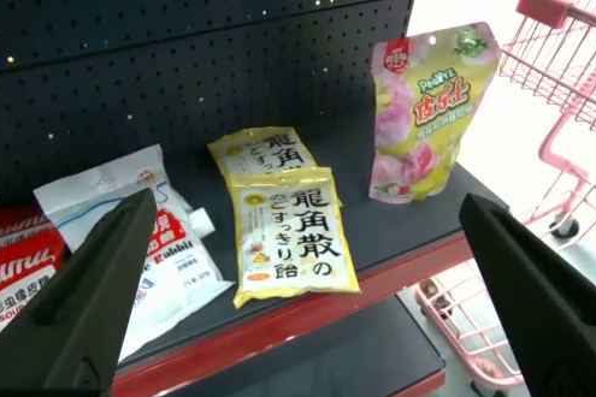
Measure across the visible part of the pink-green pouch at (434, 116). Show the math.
Physical span ≈ 19.9 cm
Endpoints: (433, 194), (436, 30)
Span in the image = sqrt((436 - 433)^2 + (194 - 30)^2) = 164 px
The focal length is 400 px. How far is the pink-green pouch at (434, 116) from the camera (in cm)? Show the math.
Depth = focal length * physical span / span in the image = 400 * 19.9 / 164 = 48.5 cm
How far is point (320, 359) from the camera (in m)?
0.785
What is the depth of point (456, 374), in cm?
87.5
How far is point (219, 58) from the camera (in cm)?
51.0
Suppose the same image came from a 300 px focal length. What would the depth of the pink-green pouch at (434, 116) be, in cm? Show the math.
Depth = focal length * physical span / span in the image = 300 * 19.9 / 164 = 36.4 cm
